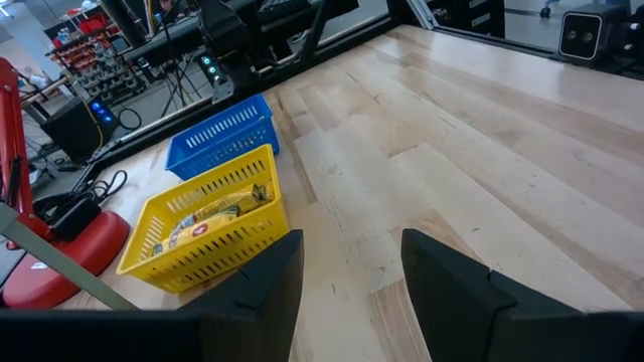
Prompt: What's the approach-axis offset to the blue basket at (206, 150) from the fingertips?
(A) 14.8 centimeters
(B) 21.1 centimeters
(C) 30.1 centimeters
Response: C

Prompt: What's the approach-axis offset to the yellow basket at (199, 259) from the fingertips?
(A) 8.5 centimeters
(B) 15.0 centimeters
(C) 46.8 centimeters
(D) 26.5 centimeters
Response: B

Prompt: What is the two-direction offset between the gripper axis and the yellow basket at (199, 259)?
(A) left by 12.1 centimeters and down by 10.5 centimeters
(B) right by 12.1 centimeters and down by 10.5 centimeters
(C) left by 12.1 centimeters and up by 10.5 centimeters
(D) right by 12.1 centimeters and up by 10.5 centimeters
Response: A

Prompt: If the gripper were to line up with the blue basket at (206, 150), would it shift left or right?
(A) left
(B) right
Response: A

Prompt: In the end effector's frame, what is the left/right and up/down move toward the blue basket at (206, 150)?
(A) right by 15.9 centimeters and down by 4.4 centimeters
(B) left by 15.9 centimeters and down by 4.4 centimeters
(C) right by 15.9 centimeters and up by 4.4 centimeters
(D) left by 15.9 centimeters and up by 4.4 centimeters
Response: B

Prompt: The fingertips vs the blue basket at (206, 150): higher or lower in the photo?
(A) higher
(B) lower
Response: B

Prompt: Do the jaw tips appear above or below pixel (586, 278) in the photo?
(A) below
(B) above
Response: B

